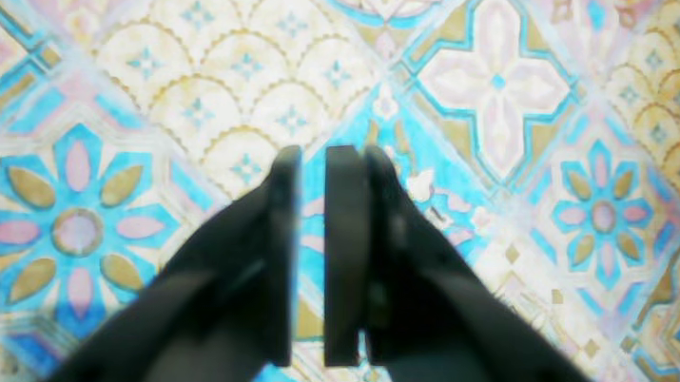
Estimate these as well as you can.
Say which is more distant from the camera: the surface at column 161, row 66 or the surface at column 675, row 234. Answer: surface at column 675, row 234
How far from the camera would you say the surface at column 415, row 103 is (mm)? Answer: 236
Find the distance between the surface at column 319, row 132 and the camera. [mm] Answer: 218
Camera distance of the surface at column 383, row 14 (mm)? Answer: 234
